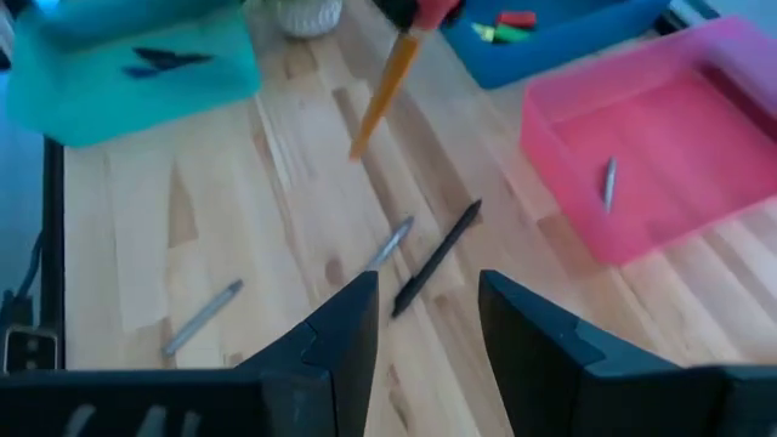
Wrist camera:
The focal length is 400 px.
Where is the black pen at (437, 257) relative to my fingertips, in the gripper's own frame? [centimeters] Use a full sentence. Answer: You'd move 2.7 centimetres to the right, 10.8 centimetres down and 23.8 centimetres forward.
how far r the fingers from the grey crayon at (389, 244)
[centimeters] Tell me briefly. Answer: I'd put it at 27.1 centimetres.
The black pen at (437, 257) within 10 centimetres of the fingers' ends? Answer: no
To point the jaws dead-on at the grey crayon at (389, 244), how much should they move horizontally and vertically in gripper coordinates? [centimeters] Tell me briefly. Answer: It's 1.9 centimetres to the left and 10.0 centimetres down.
